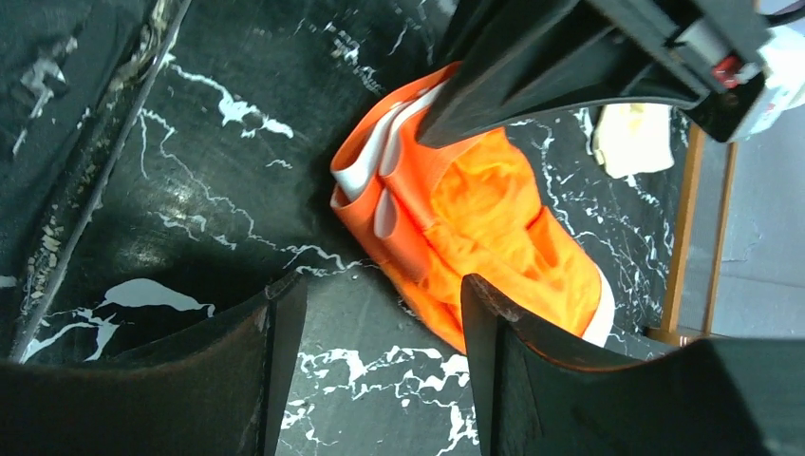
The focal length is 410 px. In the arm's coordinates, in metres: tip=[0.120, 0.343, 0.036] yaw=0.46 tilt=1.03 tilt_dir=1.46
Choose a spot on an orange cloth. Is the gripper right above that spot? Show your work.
Orange cloth: pixel (484, 228)
Going straight down, the gripper lands at: (342, 272)
Gap right in the picture ≈ 0.060 m
Gap up in the picture ≈ 0.016 m
Picture right, in the arm's axes = (cos(yaw), sin(yaw)) = (cos(0.46), sin(0.46)) = (0.896, 0.444)
Picture up, in the arm's axes = (-sin(yaw), cos(yaw)) = (-0.444, 0.896)
Move = gap right × picture right + gap up × picture up = 0.060 × (0.896, 0.444) + 0.016 × (-0.444, 0.896) = (0.047, 0.041) m
Goal = tip + move = (0.120, 0.343) + (0.047, 0.041) = (0.167, 0.384) m
Length of the move = √(0.047² + 0.041²) = 0.062 m
Lined up (within 0.02 m)? 0.062 ≥ 0.02, so no
